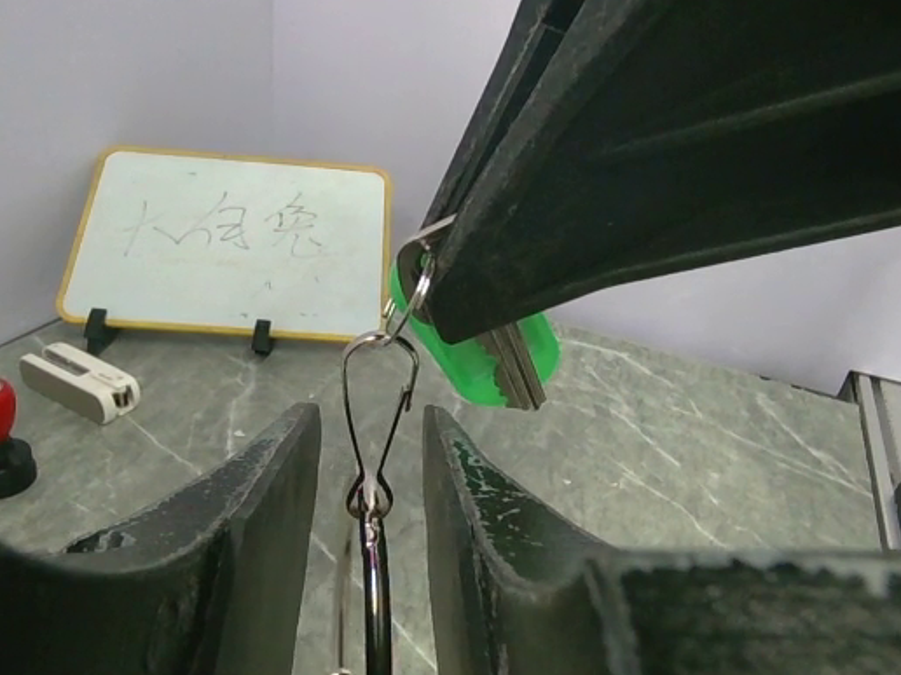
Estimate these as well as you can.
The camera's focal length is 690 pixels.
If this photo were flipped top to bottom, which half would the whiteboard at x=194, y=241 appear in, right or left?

left

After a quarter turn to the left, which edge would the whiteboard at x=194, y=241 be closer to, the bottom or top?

bottom

